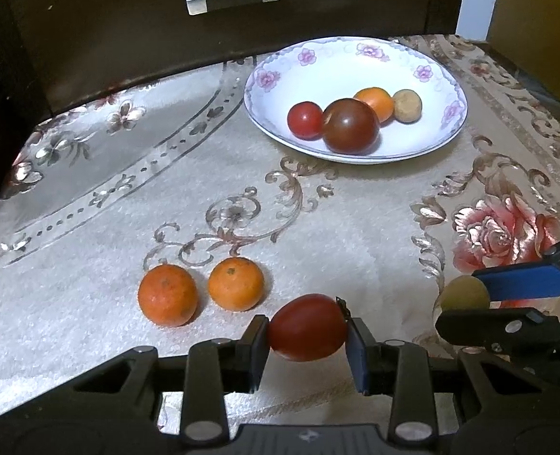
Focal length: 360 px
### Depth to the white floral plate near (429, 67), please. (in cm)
about 28.4 centimeters

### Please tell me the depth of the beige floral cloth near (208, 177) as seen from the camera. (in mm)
about 264 millimeters

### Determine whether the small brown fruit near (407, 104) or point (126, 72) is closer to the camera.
the small brown fruit near (407, 104)

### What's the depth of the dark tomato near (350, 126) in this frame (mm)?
about 230 millimeters

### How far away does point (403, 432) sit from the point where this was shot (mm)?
about 55 millimeters

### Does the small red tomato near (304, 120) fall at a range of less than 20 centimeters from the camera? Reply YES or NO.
NO

